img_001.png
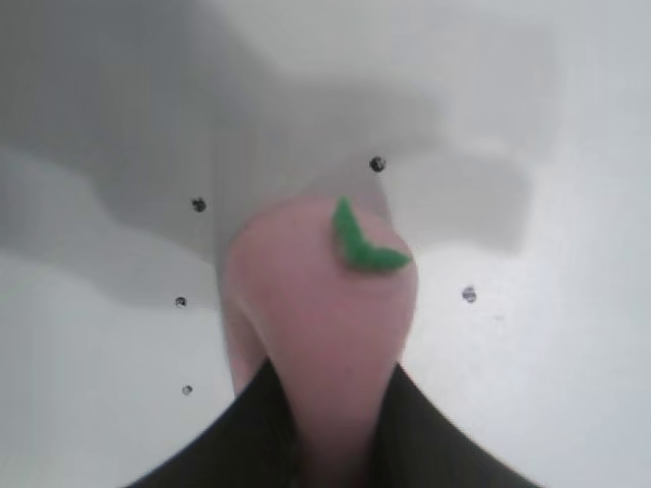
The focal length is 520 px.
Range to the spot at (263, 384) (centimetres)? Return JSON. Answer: {"answer_cm": 9.1}
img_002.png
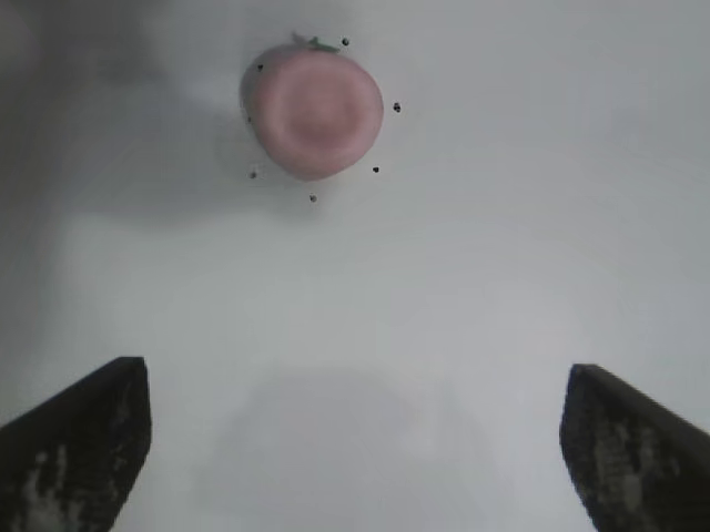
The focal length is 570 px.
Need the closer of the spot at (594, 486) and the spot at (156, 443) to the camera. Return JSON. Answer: {"answer": "spot at (594, 486)"}
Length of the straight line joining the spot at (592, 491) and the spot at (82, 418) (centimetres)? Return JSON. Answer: {"answer_cm": 9.3}
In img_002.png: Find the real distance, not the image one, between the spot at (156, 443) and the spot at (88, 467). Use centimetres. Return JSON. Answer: {"answer_cm": 20.0}
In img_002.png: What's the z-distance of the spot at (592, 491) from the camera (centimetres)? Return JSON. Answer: {"answer_cm": 11.0}
